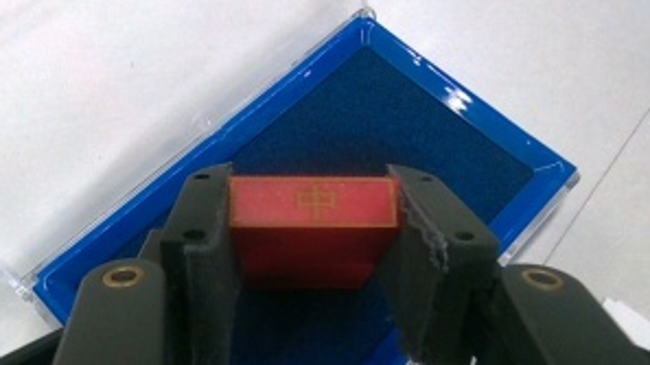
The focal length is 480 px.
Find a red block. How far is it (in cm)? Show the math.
Pixel: (311, 224)
Endpoints: (233, 232), (397, 232)
Size in the image = 397 - 233 = 164 px
Real size: about 2.9 cm
Distance from the camera = focal length * real size / size in the image = 480 * 2.9 / 164 = 8.5 cm
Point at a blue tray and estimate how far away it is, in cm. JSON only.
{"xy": [364, 110], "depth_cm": 14.5}
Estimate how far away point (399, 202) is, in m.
0.09
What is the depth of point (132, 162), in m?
0.15
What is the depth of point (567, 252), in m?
0.14
